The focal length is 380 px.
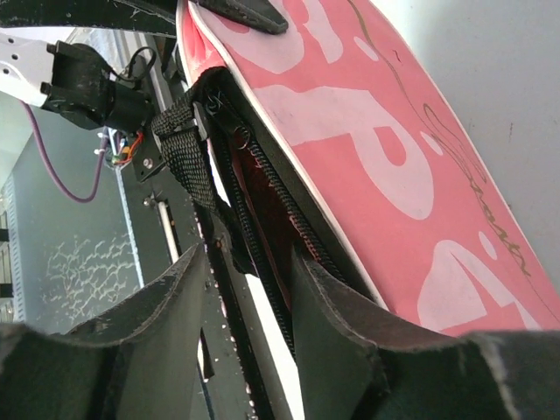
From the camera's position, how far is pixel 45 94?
1.320 ft

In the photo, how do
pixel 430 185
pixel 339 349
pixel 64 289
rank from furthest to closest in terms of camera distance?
pixel 64 289 → pixel 430 185 → pixel 339 349

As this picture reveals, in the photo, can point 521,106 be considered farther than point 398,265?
Yes

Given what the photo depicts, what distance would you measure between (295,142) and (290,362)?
0.288 metres

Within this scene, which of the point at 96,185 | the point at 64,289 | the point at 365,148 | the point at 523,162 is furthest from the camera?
the point at 64,289

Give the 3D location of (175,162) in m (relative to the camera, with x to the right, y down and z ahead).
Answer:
(-0.040, -0.018, 0.141)

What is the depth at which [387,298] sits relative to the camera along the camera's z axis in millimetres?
134

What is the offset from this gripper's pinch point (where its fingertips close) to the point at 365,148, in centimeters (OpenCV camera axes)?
(5.1, -4.4, 2.3)

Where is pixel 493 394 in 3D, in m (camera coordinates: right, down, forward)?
(0.017, 0.015, 0.032)

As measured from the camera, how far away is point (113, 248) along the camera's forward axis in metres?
0.545

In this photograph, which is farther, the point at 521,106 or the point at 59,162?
the point at 59,162

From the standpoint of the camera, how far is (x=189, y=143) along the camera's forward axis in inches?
5.32

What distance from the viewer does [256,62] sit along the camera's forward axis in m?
0.158

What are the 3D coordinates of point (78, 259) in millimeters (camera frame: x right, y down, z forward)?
(-331, 81, 592)

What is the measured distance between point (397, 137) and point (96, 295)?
51.7 centimetres

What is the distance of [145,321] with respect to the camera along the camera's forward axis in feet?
0.246

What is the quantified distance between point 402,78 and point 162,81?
391 millimetres

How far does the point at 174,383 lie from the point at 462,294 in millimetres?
134

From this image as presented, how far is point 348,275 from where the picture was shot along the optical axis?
134 mm

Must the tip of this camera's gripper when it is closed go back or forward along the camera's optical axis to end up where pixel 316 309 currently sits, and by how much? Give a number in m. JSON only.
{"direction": "back", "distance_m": 0.060}

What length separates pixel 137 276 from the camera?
50.5 cm

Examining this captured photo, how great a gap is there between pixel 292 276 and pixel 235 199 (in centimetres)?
3.6

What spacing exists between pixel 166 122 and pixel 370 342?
0.107 m

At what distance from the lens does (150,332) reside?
69 mm

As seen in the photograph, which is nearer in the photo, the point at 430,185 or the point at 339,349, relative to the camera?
the point at 339,349

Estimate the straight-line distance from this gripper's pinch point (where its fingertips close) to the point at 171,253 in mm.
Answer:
366

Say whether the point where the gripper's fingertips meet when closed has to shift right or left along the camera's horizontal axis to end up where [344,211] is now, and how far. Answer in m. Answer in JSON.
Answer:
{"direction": "right", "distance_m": 0.037}
